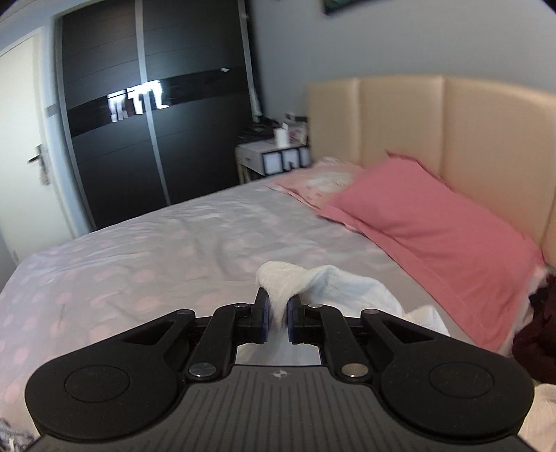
Guess how far point (94, 289) is from the lens. 66.2 cm
Report the depth value at point (104, 140). 163.0 cm
Which is the more faraway one, point (329, 17) or point (279, 102)? point (279, 102)
Given point (165, 51) and point (247, 201), return the one farther from the camera. point (165, 51)
Please report the distance between the lens and point (374, 168). 88.7 cm
Based on this photo, what's the distance between point (247, 201) and point (104, 140)? 147.1 cm
